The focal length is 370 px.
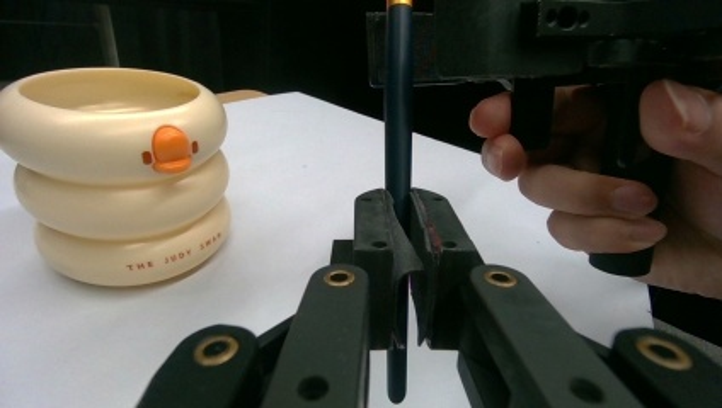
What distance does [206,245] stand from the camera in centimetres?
21.8

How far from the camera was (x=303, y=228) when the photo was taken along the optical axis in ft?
0.920

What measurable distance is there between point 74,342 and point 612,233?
0.801 feet

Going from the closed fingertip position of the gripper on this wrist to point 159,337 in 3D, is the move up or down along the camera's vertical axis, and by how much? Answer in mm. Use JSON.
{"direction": "down", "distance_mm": 59}

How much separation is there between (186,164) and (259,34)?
1148 millimetres

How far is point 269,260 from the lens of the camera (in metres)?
0.244

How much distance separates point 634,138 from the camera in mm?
121

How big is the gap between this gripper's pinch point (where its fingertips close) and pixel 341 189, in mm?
229

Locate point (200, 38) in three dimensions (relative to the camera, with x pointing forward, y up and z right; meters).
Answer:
(2.076, 0.942, -0.911)

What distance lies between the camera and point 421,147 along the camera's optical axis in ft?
1.530

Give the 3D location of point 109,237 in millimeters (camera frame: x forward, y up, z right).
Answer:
(182, -16, -125)

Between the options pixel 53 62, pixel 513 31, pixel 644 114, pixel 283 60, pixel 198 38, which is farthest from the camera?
pixel 198 38

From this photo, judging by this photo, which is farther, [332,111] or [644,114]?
[332,111]

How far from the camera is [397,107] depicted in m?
0.091

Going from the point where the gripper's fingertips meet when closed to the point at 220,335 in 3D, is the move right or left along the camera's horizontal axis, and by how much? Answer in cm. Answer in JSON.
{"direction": "left", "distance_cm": 3.2}

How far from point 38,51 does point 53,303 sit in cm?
157.3

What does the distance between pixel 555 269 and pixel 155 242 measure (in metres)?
0.278

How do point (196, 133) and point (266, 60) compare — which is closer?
point (196, 133)

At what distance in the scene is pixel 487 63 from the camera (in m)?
0.088

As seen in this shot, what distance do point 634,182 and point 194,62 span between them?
2364 mm

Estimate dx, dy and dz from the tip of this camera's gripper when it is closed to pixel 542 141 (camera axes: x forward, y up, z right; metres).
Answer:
(0.038, 0.033, 0.065)

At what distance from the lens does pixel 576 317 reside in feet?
0.802

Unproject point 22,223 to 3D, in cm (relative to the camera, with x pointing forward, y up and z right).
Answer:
(23.9, -1.2, -22.1)

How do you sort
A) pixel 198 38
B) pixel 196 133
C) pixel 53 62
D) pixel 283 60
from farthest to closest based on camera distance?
pixel 198 38 → pixel 53 62 → pixel 283 60 → pixel 196 133

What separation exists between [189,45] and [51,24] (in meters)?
0.801

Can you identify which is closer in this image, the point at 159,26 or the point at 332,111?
the point at 332,111

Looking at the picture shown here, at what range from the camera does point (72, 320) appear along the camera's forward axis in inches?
7.24
